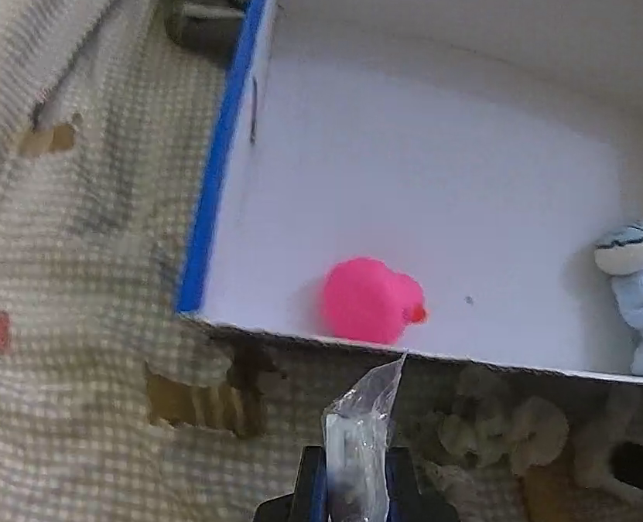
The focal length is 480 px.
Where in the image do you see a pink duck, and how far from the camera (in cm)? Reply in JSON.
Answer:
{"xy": [372, 312], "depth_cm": 22.0}

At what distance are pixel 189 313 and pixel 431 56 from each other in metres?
0.256

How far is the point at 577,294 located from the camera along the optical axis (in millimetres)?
275

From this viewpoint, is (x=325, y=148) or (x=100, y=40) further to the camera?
(x=100, y=40)

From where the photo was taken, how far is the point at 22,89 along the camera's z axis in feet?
0.875

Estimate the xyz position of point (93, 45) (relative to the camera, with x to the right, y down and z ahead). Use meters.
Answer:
(-0.169, -0.165, 0.300)

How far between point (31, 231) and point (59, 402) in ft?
0.330

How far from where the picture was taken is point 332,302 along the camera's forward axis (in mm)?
232

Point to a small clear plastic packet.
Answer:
[360,490]

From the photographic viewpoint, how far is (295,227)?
260 millimetres

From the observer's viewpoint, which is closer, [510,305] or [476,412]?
[476,412]

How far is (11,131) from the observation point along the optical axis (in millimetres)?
259

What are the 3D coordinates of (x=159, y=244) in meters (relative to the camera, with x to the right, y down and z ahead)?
(-0.090, -0.011, 0.254)

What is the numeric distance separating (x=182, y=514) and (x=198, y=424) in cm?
4.2

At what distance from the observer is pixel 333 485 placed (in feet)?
0.320

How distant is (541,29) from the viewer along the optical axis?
26.8 centimetres

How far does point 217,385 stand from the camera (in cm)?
21.7

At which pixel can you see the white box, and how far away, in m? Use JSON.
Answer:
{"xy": [237, 119], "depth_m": 0.148}

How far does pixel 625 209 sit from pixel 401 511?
0.310m

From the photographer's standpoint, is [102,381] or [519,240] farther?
[519,240]
